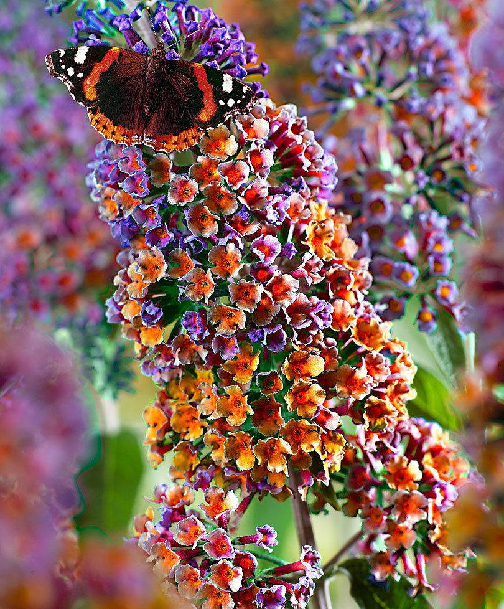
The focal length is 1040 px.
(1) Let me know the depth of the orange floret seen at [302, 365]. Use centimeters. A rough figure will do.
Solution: I'd say 29 centimeters.
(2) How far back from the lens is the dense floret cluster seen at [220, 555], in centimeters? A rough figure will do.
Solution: Approximately 28 centimeters.
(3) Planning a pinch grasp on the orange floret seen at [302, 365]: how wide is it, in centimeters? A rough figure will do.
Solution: I'd put it at 1 centimeter.
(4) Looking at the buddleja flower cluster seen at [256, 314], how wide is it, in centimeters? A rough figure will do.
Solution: I'd say 7 centimeters.
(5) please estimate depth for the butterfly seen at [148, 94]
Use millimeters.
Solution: Its depth is about 299 millimeters.
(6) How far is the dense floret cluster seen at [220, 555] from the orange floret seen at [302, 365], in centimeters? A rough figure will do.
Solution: I get 6 centimeters.
